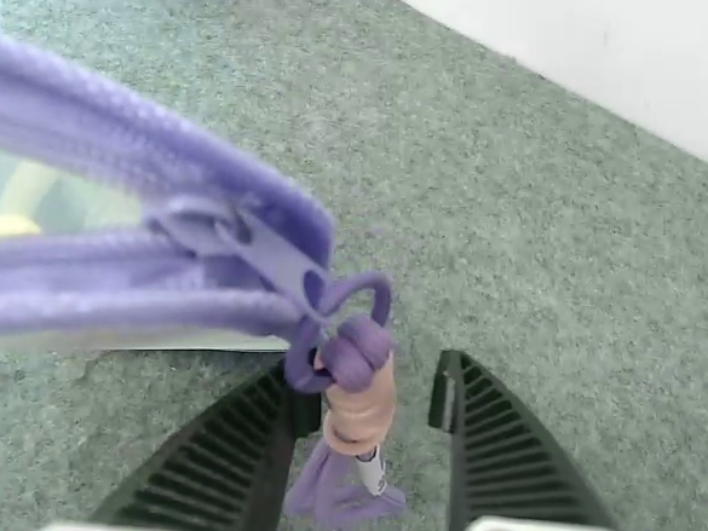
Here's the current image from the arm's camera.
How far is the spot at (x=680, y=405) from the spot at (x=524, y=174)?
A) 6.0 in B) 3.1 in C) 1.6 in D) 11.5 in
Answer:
A
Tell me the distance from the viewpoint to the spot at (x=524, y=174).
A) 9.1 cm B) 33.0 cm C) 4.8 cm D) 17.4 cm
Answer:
B
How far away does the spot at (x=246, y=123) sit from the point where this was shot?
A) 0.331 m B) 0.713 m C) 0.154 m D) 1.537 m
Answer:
A
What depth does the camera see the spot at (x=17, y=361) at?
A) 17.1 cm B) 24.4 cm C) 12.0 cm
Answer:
B
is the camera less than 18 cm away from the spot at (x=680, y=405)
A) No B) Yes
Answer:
A
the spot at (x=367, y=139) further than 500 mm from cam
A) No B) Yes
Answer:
A
